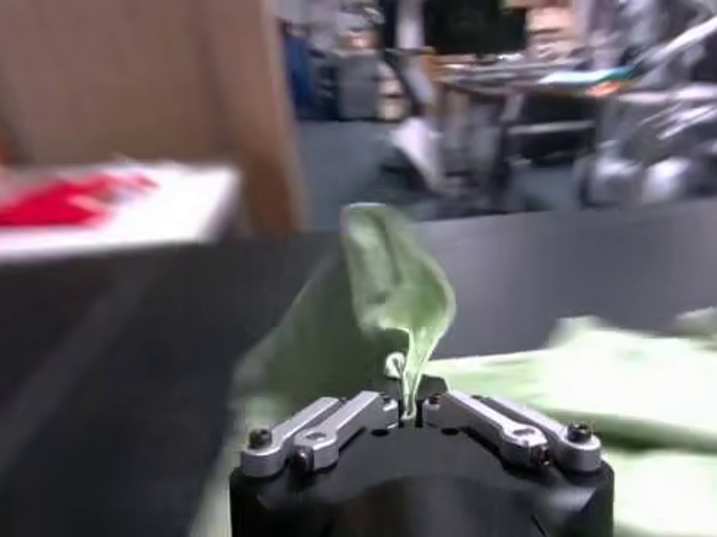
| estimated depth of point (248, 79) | 1.087 meters. |
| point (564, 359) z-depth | 0.353 meters. |
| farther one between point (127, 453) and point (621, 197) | Point (621, 197). |
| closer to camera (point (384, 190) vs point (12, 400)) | Point (12, 400). |
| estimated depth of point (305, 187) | 3.699 meters. |
